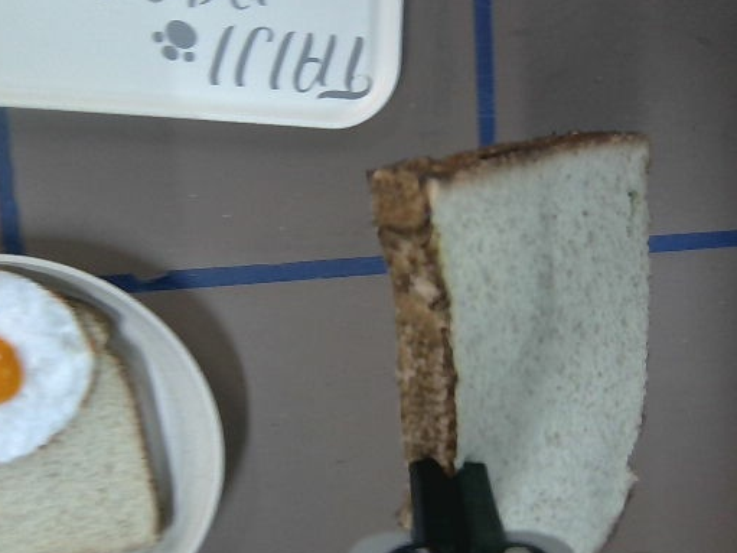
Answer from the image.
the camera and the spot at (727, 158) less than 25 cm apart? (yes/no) no
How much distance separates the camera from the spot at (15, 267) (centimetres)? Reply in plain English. That's 32.1 cm.
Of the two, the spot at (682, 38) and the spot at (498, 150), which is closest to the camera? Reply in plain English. Going with the spot at (498, 150).
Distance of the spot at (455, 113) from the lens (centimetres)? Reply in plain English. Roughly 35.4 cm from the viewpoint.
